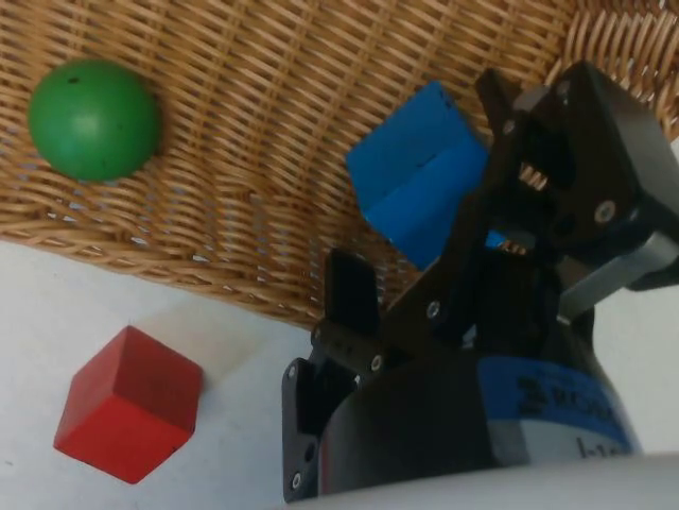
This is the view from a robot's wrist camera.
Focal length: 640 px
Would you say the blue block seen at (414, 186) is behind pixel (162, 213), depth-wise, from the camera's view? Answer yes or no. No.
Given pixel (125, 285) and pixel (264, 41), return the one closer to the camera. Closer: pixel (264, 41)
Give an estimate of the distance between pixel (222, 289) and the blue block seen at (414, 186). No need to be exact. My estimate is 9 cm.
